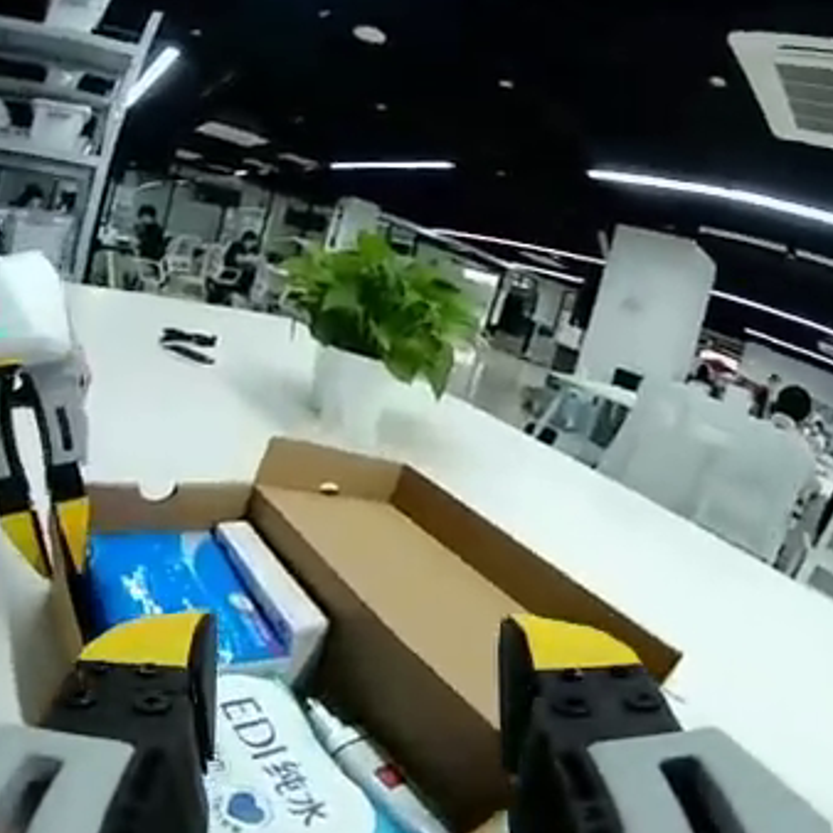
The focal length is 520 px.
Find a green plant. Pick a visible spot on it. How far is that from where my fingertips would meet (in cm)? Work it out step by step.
Where the fingertips would meet: pixel (385, 598), depth ≈ 12.8 cm
Green plant: pixel (373, 301), depth ≈ 83.3 cm
Forward = object depth - fingertip depth = 83.3 - 12.8 = 70.5 cm
Right of the fingertips ≈ 3.9 cm
Down from the fingertips ≈ -19.3 cm
Distance = sqrt(forward^2 + right^2 + down^2) = sqrt(70.5^2 + 3.9^2 + (-19.3)^2) = 73.2 cm
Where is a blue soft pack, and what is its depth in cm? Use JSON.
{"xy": [141, 572], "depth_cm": 28.7}
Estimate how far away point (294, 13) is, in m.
2.831
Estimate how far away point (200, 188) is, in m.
5.155
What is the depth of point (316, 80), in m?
3.861
